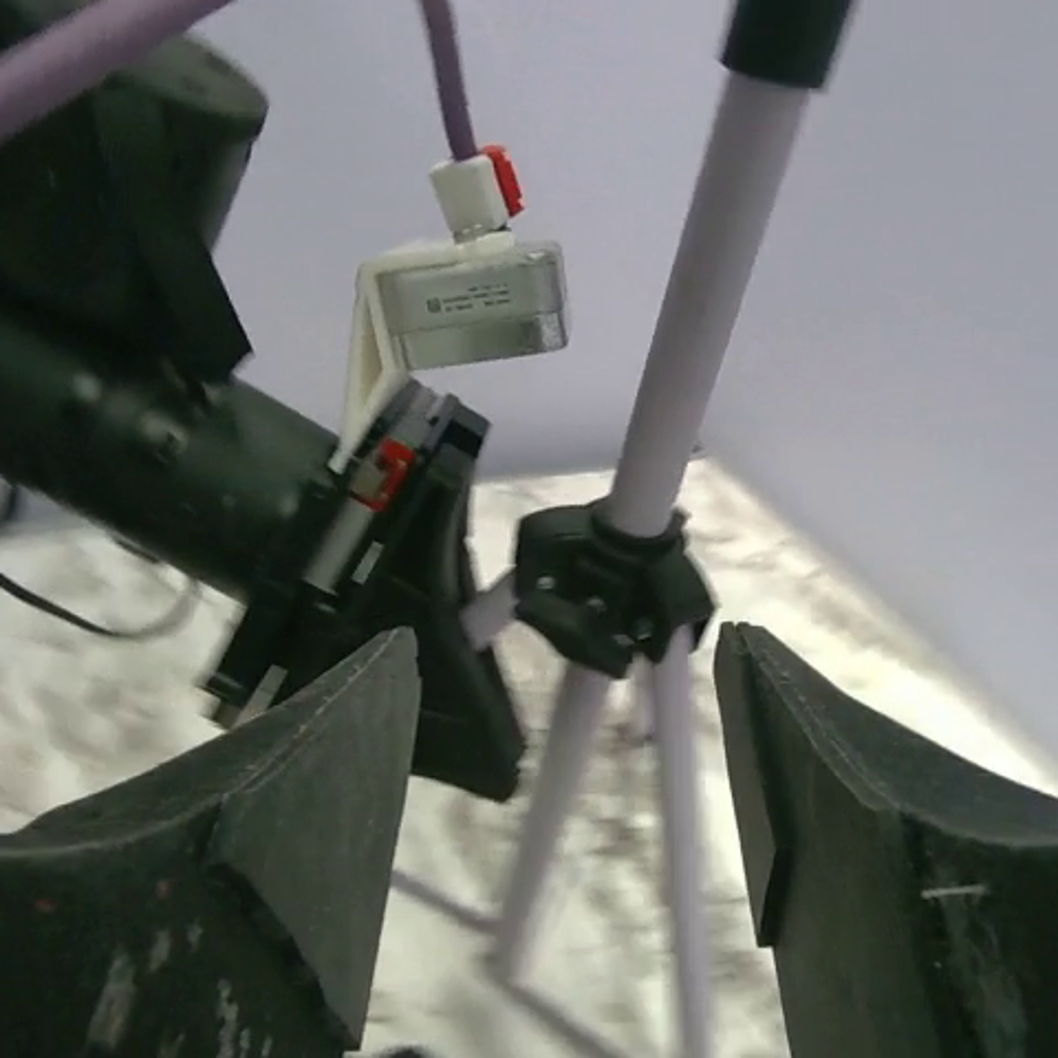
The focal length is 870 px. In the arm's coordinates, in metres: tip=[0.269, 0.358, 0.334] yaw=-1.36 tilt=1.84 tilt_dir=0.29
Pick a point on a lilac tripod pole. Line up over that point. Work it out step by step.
Lilac tripod pole: pixel (783, 42)
Going straight down, the gripper lands: below the image
Gap right in the image ≈ 0.020 m
Gap up in the image ≈ 0.091 m
Image right, in the arm's axes = (cos(yaw), sin(yaw)) = (cos(-1.36), sin(-1.36)) = (0.209, -0.978)
Image up, in the arm's axes = (-sin(yaw), cos(yaw)) = (0.978, 0.209)
Move = gap right × image right + gap up × image up = 0.020 × (0.209, -0.978) + 0.091 × (0.978, 0.209) = (0.093, -0.001) m
Goal = tip + move = (0.269, 0.358) + (0.093, -0.001) = (0.362, 0.357) m
Length of the move = √(0.093² + (-0.001)²) = 0.093 m
Lined up to begin with (within 0.02 m)? 0.093 ≥ 0.02, so no
